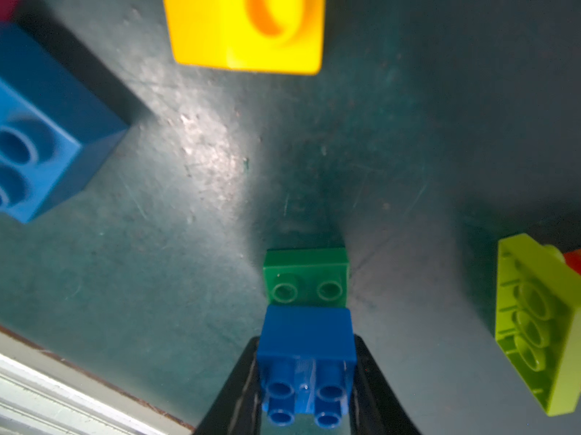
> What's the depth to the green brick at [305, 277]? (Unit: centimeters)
That's 8.9cm.
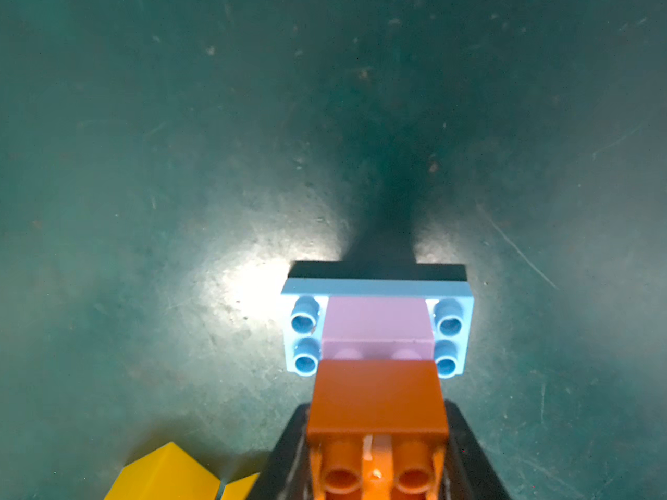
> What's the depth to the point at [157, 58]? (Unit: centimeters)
That's 9.8cm.
